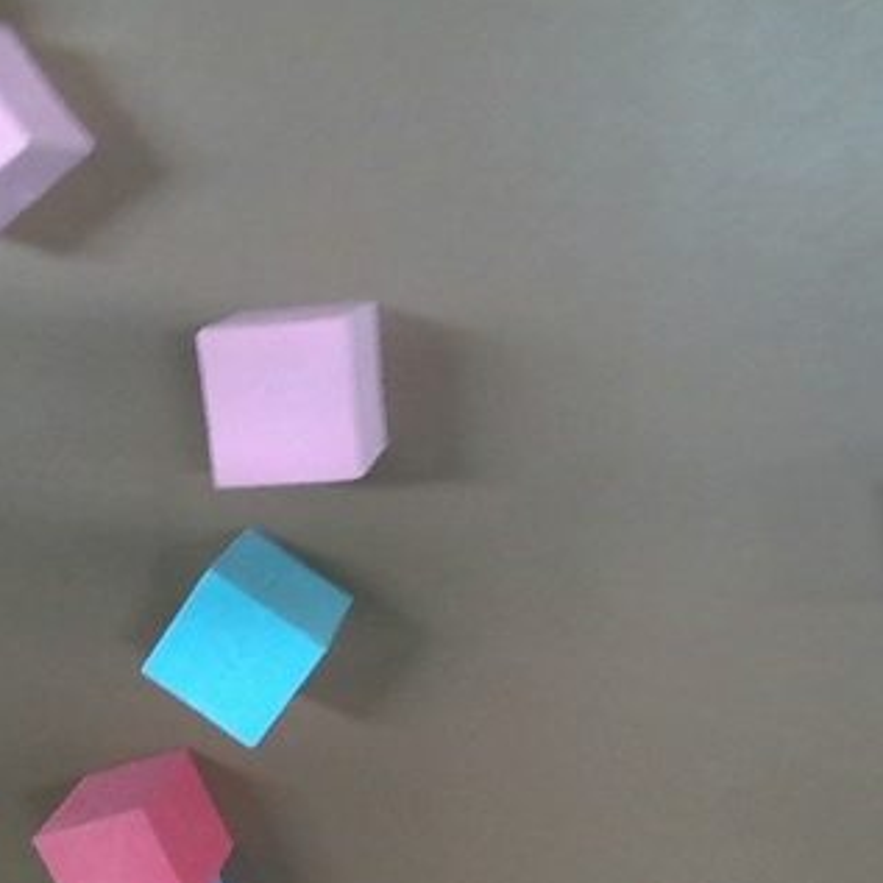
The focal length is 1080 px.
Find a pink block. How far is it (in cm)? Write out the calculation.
Position in the image: (291, 377)
Opposite edges: (205, 402), (380, 389)
Apparent size = √((380 - 205)² + (402 - 389)²) = 175 px
Real size ≈ 6.9 cm
Depth = focal length · real size / apparent size = 1080 · 6.9 / 175 = 42.6 cm
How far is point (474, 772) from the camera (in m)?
0.51
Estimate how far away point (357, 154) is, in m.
0.44
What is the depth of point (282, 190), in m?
0.45
